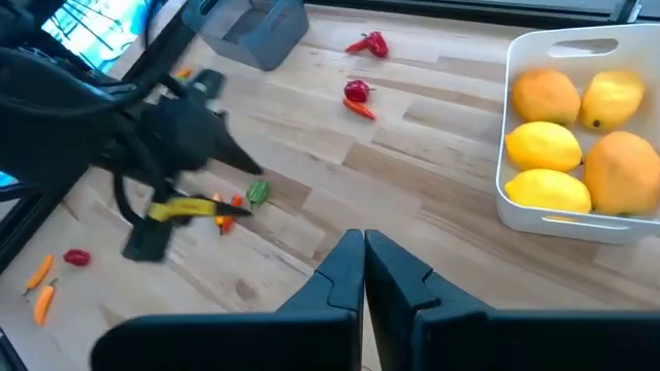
teleop here, will the yellow lemon-like fruit seen at (541,143) fit between the pads at 100 millimetres open?
yes
please estimate depth for the small red pepper seen at (76,257)
Say it as you would aloud.
five hundred six millimetres
Which is nearer to us in this shot, the grey bin or the yellow lemon-like fruit seen at (541,143)?
the yellow lemon-like fruit
